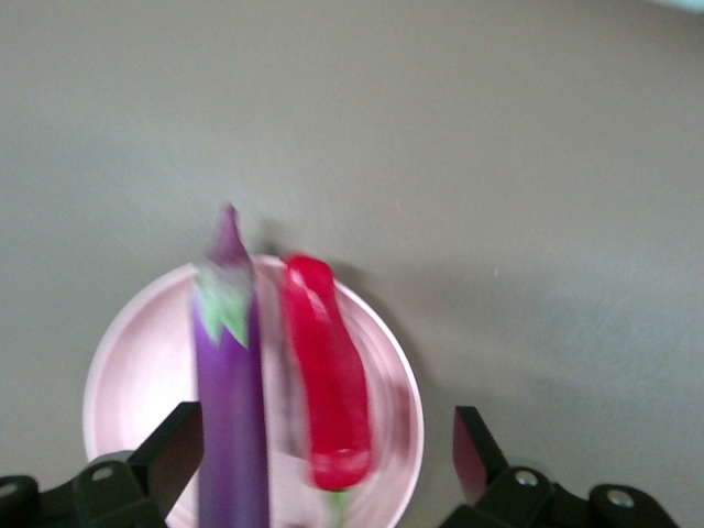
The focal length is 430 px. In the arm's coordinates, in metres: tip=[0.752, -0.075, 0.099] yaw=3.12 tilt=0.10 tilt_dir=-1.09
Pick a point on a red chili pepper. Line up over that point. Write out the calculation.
Red chili pepper: pixel (321, 345)
Going straight down, the gripper lands at: (340, 391)
Offset right in the picture ~ -0.009 m
Offset up in the picture ~ 0.024 m
Picture right, in the arm's axes = (cos(yaw), sin(yaw)) = (cos(3.12), sin(3.12)) = (-1.000, 0.022)
Picture up, in the arm's axes = (-sin(yaw), cos(yaw)) = (-0.022, -1.000)
Move = offset right * picture right + offset up * picture up = -0.009 * (-1.000, 0.022) + 0.024 * (-0.022, -1.000) = (0.008, -0.024) m
Target = tip + move = (0.752, -0.075) + (0.008, -0.024) = (0.760, -0.099) m
Length of the move = sqrt(0.008**2 + (-0.024)**2) = 0.025 m
Lined up before moving (within 0.02 m)? 0.025 >= 0.02, so no
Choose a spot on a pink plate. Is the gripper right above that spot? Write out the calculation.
Pink plate: pixel (140, 374)
Going straight down, the gripper lands at: (340, 391)
Offset right in the picture ~ -0.129 m
Offset up in the picture ~ -0.002 m
Picture right, in the arm's axes = (cos(yaw), sin(yaw)) = (cos(3.12), sin(3.12)) = (-1.000, 0.022)
Picture up, in the arm's axes = (-sin(yaw), cos(yaw)) = (-0.022, -1.000)
Move = offset right * picture right + offset up * picture up = -0.129 * (-1.000, 0.022) + (-0.002) * (-0.022, -1.000) = (0.129, -0.001) m
Target = tip + move = (0.752, -0.075) + (0.129, -0.001) = (0.881, -0.076) m
Length of the move = sqrt(0.129**2 + (-0.001)**2) = 0.129 m
Lined up (within 0.02 m)? 0.129 >= 0.02, so no
